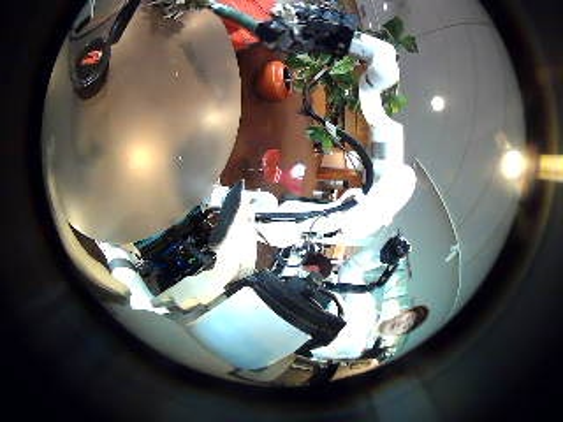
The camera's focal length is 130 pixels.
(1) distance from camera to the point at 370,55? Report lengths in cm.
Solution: 26.3 centimetres.
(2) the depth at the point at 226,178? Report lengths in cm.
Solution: 148.4 centimetres.
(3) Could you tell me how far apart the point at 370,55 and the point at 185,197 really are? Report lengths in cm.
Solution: 67.1 centimetres.
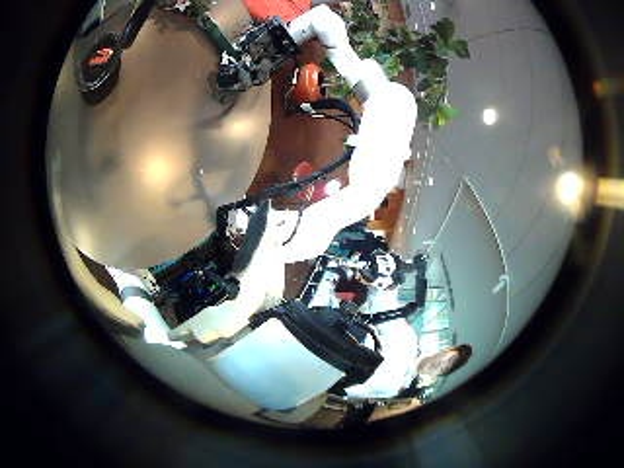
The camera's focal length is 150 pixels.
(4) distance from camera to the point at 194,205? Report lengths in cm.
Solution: 30.4 centimetres.
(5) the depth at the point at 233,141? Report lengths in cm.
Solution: 42.9 centimetres.
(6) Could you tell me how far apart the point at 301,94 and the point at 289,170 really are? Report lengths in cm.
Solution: 107.0 centimetres.
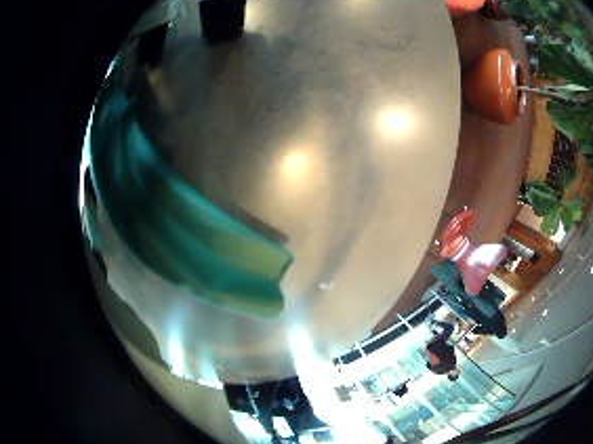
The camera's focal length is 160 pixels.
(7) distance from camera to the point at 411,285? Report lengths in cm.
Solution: 175.0 centimetres.
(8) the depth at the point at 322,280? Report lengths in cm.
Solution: 10.1 centimetres.
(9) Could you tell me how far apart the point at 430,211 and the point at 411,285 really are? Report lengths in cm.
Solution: 236.6 centimetres.
